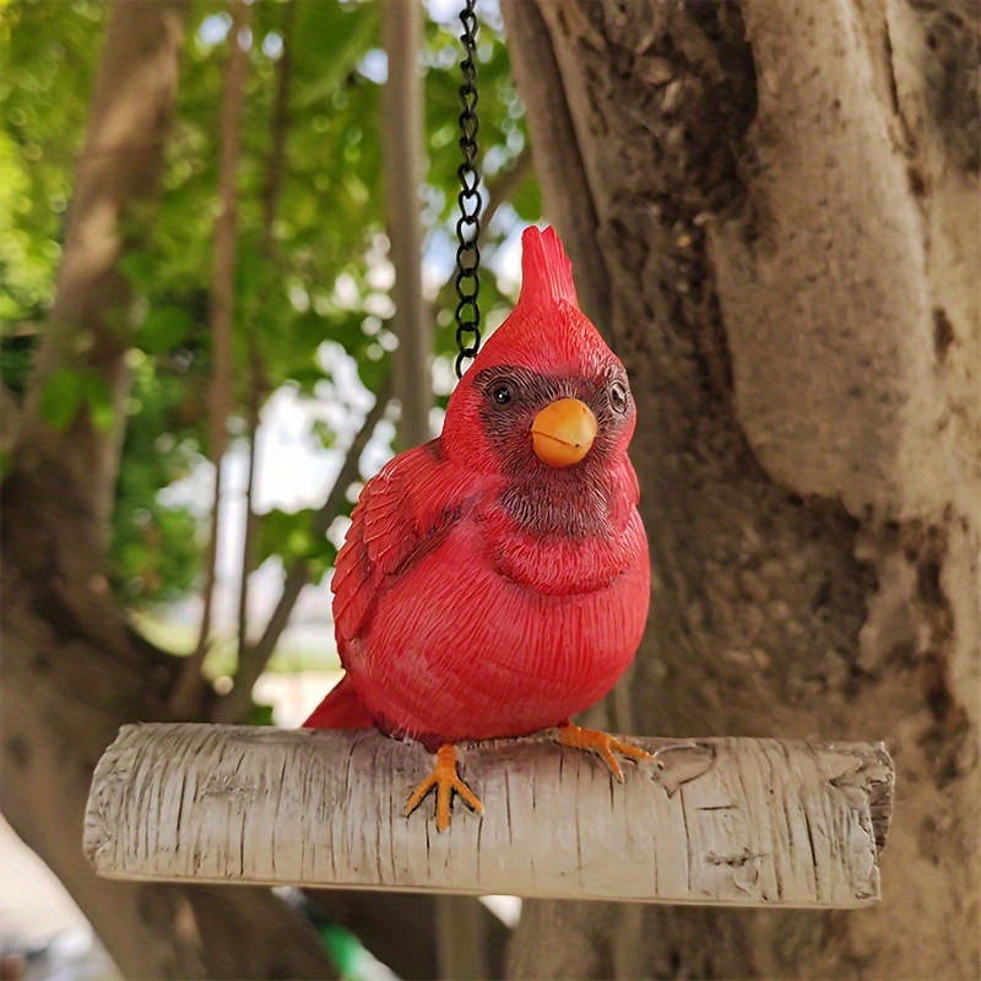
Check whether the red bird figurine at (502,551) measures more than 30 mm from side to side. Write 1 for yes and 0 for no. 1
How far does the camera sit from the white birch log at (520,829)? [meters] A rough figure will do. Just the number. 0.36
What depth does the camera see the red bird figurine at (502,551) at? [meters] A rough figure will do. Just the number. 0.33
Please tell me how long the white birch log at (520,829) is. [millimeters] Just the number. 192
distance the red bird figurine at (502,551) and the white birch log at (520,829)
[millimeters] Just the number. 72
